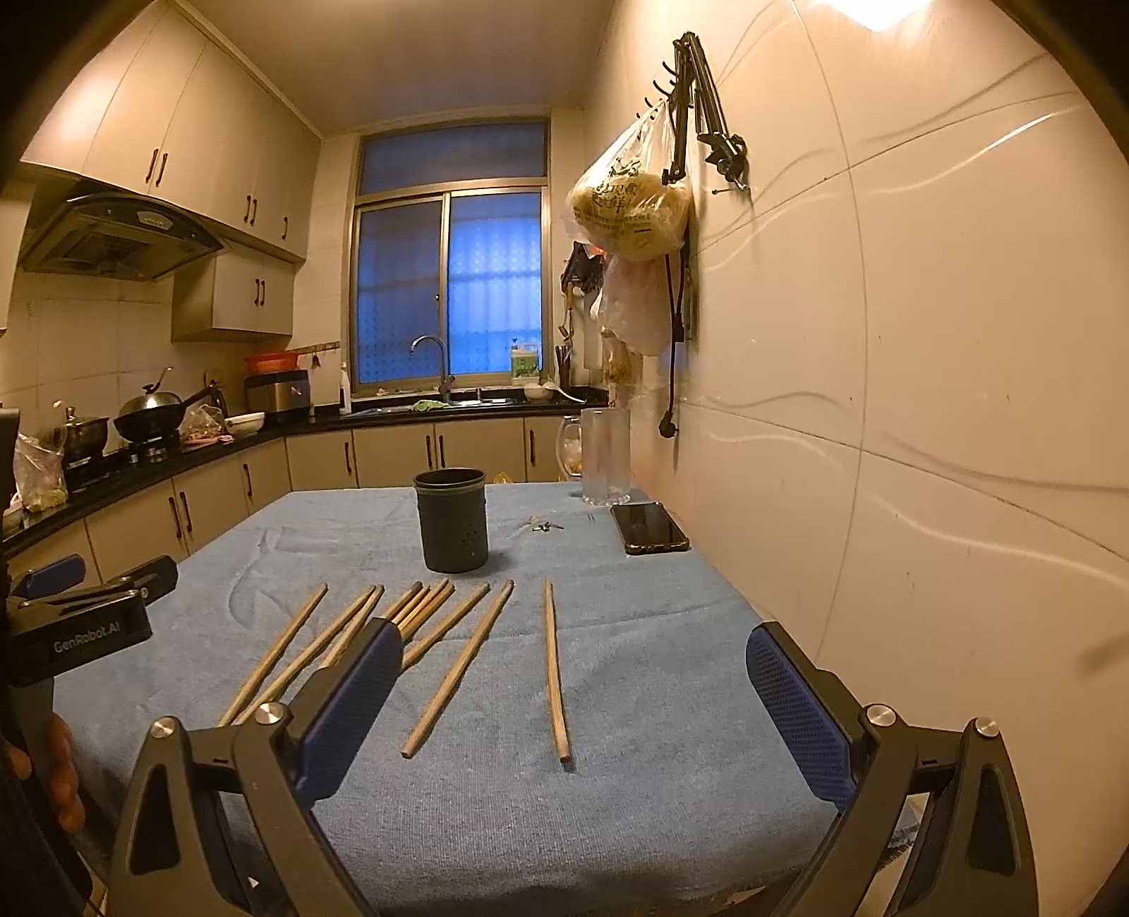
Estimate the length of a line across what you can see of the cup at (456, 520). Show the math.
Real span ≈ 7.3 cm
Opposite edges: (419, 522), (486, 520)
Apparent span = sqrt((486 - 419)^2 + (522 - 520)^2) = 67 px
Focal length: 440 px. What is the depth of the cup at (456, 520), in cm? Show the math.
Distance from the camera = focal length * real span / apparent span = 440 * 7.3 / 67 = 47.9 cm
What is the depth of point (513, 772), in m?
0.207
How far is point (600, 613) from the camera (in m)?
0.381
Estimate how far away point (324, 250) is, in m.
1.854
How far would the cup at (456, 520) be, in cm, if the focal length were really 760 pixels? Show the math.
Distance from the camera = focal length * real span / apparent span = 760 * 7.3 / 67 = 82.8 cm
